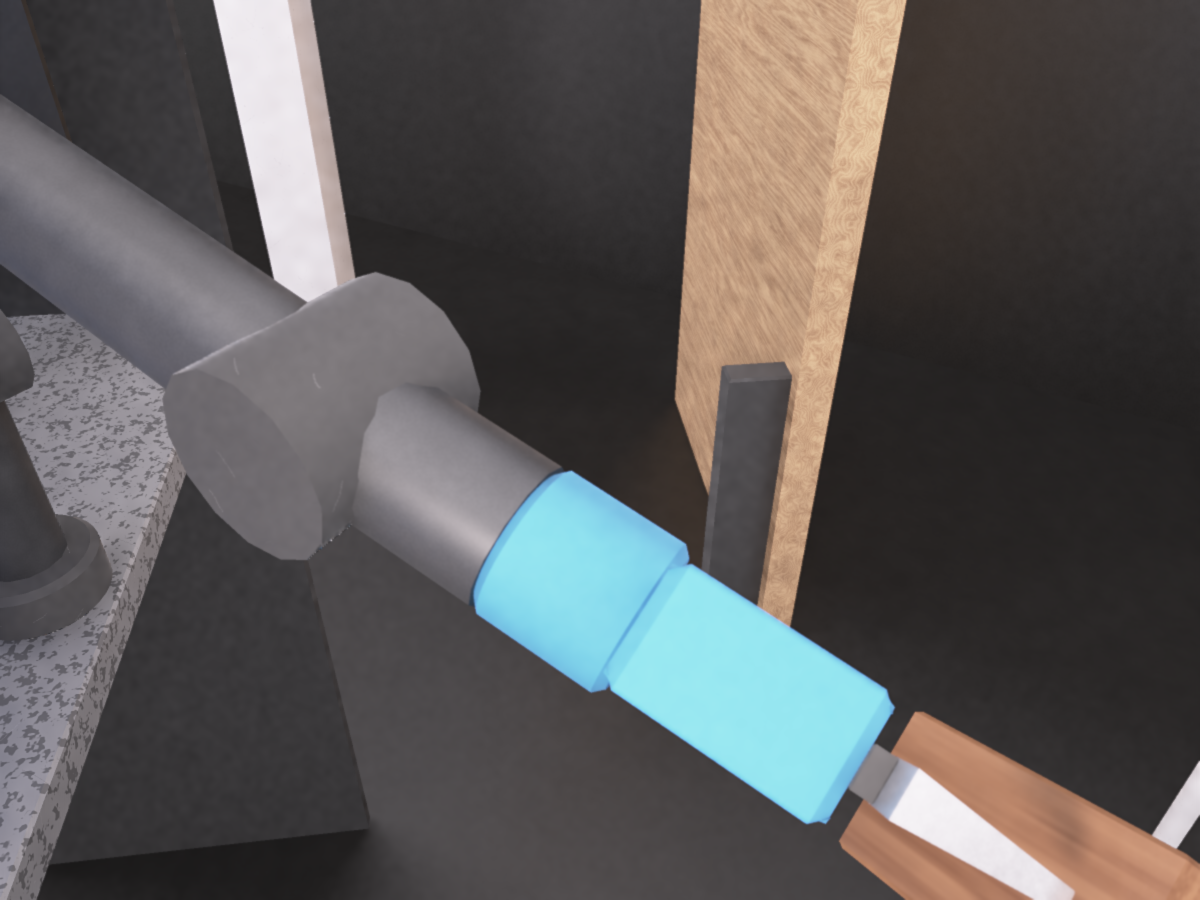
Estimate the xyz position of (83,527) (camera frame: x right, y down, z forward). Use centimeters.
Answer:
(-32.1, 4.8, 59.0)

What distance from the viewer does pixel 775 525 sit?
156.5 cm

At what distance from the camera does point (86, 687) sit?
53.8 centimetres

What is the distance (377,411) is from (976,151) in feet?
7.30

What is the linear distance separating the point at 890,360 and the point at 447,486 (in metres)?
2.41

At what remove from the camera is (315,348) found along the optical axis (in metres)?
0.26

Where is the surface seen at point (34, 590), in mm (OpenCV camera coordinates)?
(-326, 81, 547)

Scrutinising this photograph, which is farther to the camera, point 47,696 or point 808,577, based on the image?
point 808,577

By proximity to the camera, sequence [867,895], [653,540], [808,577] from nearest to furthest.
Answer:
[653,540] < [867,895] < [808,577]

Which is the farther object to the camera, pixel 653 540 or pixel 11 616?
pixel 11 616

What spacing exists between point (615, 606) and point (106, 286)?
0.18 metres

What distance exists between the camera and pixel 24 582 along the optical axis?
0.55m

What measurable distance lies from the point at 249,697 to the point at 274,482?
1.07m

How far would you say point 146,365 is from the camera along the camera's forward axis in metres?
0.29

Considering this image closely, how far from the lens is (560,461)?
2.15 meters

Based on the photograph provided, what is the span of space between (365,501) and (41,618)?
1.316ft

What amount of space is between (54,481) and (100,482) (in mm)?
33

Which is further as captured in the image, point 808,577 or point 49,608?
point 808,577

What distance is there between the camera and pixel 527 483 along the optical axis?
0.26m

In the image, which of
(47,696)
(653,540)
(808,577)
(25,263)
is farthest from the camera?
(808,577)

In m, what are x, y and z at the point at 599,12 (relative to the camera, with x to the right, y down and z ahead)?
(-0.001, -1.121, 2.434)

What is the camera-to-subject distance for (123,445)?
2.353 feet

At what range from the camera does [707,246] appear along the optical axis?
189.6 centimetres
